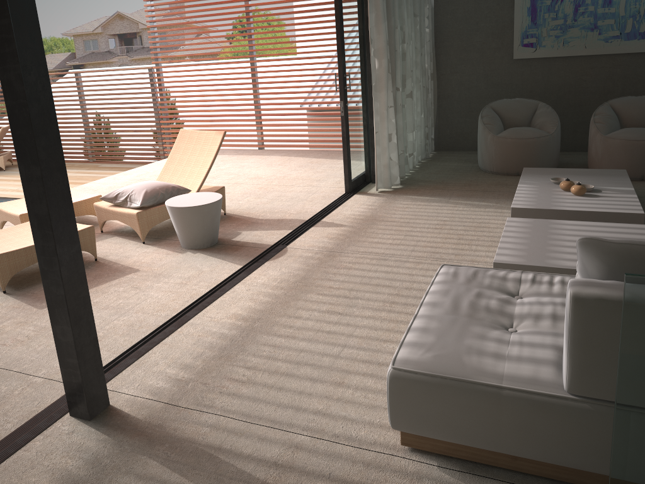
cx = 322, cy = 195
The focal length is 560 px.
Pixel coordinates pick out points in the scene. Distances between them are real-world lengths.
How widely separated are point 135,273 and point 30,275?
2.76ft

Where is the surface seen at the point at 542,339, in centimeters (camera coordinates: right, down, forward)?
(84, 55, 212)

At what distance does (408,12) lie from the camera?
6486 millimetres

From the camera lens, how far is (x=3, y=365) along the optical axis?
3.01 metres

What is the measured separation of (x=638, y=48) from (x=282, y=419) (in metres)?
6.50

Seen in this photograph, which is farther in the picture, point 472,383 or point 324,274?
point 324,274

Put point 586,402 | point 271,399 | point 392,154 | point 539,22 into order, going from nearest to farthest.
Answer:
point 586,402 < point 271,399 < point 392,154 < point 539,22

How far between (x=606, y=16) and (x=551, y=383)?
6251 millimetres

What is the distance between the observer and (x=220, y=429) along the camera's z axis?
234cm

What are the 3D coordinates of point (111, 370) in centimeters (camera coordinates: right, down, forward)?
(-107, 90, 284)

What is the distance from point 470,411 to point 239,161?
674 cm

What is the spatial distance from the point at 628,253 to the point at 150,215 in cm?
398

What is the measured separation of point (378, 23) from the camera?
5.58m

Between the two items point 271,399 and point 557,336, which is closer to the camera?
point 557,336

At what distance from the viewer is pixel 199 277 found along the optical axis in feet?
13.2

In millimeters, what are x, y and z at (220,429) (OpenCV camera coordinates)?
(-431, 985, 2341)

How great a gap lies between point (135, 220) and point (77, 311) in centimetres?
252

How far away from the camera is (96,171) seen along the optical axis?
9.97 m

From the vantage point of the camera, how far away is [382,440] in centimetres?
221

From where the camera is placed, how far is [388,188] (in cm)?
601

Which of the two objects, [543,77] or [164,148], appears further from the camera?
[164,148]

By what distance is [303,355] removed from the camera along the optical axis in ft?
9.42

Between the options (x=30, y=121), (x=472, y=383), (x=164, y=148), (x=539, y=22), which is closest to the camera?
(x=472, y=383)
